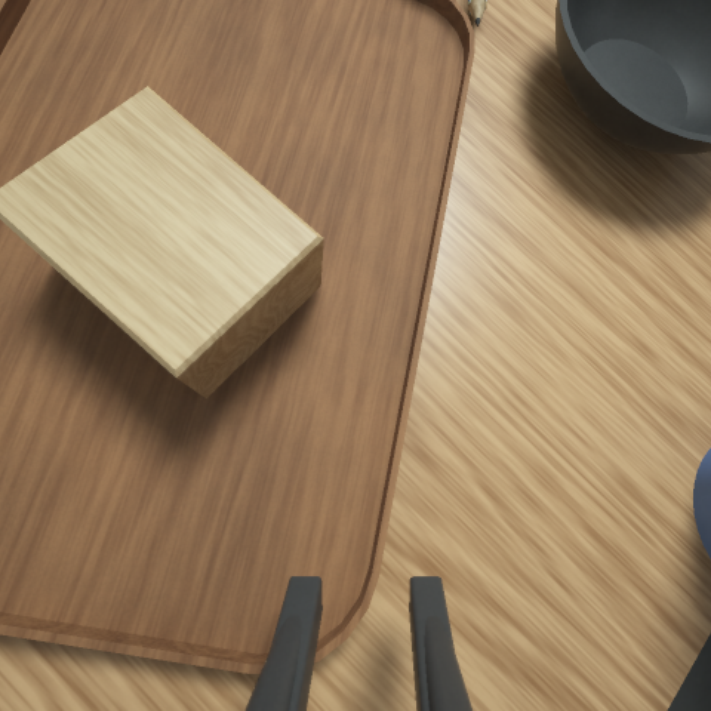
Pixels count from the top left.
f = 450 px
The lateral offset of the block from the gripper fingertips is 2 inches left.
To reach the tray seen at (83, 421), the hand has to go left.
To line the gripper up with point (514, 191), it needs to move 2 inches right.
